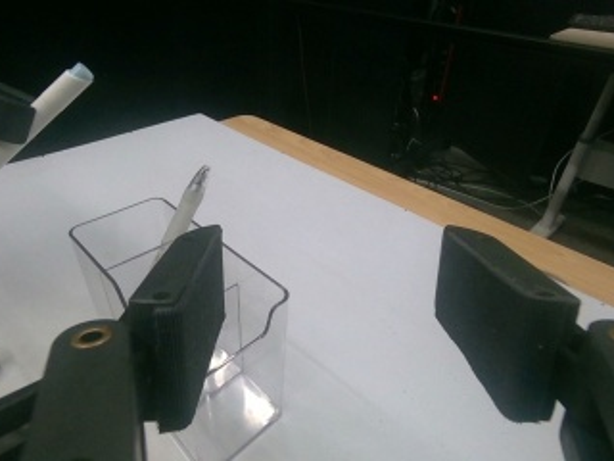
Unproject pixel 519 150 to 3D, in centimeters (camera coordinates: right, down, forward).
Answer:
(86.8, -32.7, 175.0)

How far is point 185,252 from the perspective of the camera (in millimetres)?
87

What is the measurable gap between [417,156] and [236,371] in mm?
2110

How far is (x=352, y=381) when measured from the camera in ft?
0.932

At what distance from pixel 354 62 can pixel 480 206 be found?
2.883 ft

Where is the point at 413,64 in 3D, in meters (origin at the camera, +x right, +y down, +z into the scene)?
(0.505, -0.791, 2.009)

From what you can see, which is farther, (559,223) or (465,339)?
(559,223)

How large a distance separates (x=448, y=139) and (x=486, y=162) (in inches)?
10.93

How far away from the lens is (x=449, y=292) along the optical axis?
93 mm

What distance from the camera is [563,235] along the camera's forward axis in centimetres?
169.7

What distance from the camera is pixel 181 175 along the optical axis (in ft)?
1.672

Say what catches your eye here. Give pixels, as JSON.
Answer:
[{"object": "holder", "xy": [258, 319]}]

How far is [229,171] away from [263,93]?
1.036 meters

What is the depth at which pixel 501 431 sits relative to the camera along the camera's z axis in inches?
10.35

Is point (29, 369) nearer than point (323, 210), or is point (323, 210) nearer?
point (29, 369)

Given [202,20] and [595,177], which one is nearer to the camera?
[202,20]

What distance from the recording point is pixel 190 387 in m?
0.074

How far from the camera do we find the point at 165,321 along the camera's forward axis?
6.7cm
